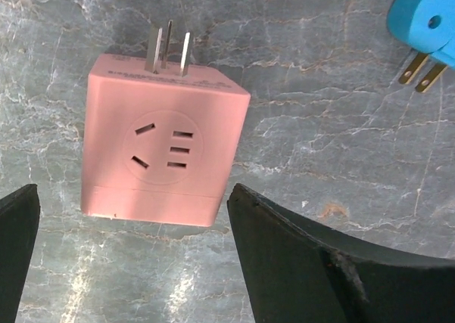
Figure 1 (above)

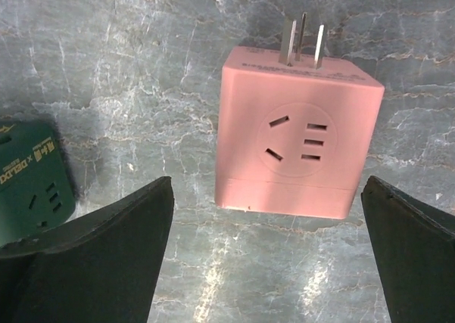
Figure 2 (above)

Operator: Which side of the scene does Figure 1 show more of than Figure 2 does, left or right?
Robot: right
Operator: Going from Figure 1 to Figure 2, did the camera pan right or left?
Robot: left
